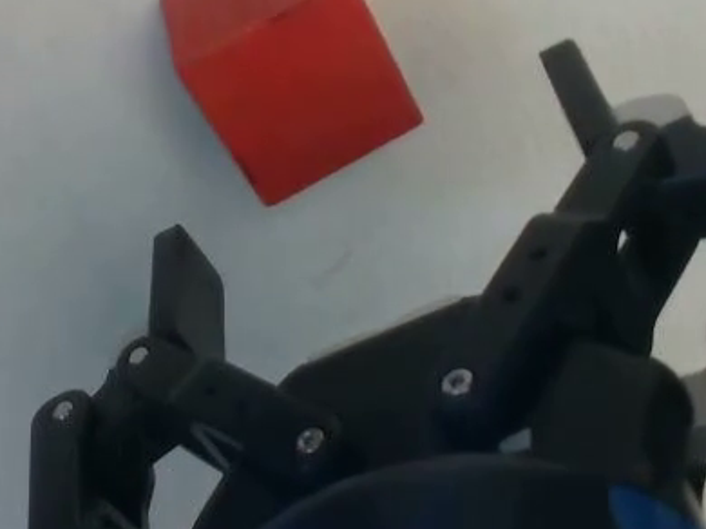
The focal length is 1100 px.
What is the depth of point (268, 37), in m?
0.267
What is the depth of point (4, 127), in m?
0.328
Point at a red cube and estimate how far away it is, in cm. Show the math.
Position in the image: (290, 53)
Opposite edges: (200, 108), (370, 11)
Span in the image = √((370 − 200)² + (108 − 11)²) = 196 px
Physical span ≈ 4.8 cm
Distance from the camera = focal length × physical span ÷ span in the image = 1100 × 4.8 ÷ 196 = 26.9 cm
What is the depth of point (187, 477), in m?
0.427
